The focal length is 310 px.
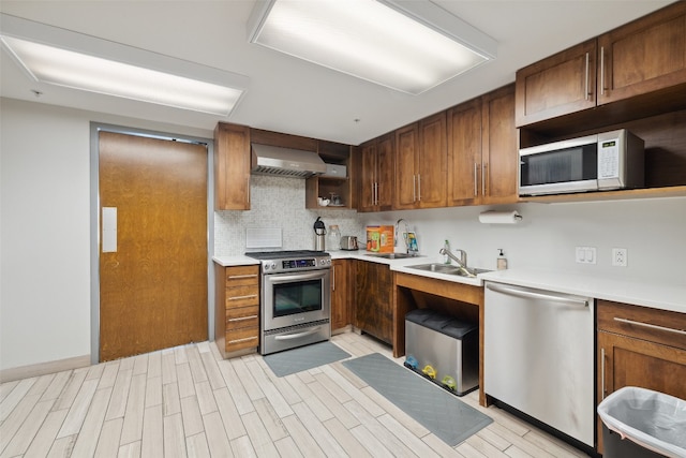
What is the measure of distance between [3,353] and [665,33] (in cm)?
490

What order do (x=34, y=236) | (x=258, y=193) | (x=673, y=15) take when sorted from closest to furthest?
(x=673, y=15) < (x=34, y=236) < (x=258, y=193)

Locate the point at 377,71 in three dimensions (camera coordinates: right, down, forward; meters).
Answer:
(0.22, -0.98, 1.92)

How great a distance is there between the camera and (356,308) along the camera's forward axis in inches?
140

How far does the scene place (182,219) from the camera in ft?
10.8

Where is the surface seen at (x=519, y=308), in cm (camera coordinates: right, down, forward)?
(110, 50, 192)

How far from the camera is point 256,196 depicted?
3.65 metres

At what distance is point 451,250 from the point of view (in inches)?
122

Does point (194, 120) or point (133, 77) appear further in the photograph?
point (194, 120)

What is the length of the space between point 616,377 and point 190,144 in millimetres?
3893

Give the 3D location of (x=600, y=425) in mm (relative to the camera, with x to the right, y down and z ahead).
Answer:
(1334, 1015, 1593)

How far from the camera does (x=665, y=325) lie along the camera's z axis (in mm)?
1400

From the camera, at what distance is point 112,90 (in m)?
2.24

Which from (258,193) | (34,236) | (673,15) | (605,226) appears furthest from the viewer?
(258,193)

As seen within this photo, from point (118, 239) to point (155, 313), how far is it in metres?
0.83

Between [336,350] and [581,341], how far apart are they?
2108 millimetres

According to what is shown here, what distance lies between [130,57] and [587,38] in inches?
104

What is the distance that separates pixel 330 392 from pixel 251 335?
3.47 feet

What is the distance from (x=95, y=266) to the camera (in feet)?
9.44

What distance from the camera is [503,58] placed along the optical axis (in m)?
1.92

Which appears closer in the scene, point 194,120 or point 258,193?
point 194,120

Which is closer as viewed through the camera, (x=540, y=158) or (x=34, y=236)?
(x=540, y=158)

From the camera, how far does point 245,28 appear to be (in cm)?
164
